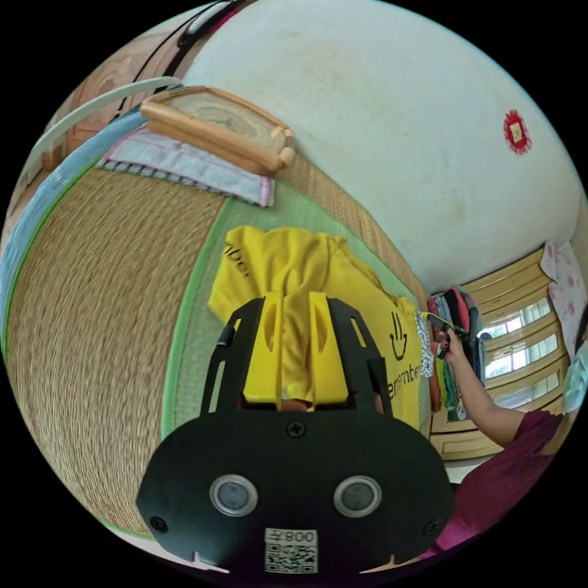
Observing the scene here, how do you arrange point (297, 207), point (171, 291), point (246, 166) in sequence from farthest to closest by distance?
point (297, 207), point (246, 166), point (171, 291)

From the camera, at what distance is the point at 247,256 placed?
0.42 meters

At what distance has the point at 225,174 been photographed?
1.439 feet

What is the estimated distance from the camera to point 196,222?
0.39 meters

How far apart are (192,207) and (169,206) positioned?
0.07 meters

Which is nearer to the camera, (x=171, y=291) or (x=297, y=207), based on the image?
(x=171, y=291)

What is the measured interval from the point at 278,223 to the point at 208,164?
318 millimetres

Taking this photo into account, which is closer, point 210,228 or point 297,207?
point 210,228

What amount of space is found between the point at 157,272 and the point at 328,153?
1.16 meters

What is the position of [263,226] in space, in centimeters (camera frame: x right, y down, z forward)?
(-11.2, -24.0, 52.9)

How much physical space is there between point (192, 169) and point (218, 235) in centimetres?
24.2

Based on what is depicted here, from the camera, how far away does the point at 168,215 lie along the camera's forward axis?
33.7 cm

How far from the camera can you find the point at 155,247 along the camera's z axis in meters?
0.31

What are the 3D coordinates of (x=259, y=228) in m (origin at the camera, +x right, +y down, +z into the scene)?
(-0.121, -0.226, 0.517)

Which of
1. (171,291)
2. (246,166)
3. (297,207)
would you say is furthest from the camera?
(297,207)

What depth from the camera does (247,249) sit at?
1.424 ft

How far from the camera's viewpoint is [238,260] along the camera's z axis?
39.8 centimetres

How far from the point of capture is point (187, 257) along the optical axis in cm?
35.9

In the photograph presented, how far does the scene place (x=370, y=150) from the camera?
78.9 centimetres

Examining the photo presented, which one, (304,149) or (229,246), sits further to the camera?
(304,149)

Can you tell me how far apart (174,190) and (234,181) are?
18.9 cm

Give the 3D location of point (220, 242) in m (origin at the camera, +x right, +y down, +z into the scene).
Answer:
(-0.206, -0.153, 0.424)

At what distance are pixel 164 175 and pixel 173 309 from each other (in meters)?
0.39
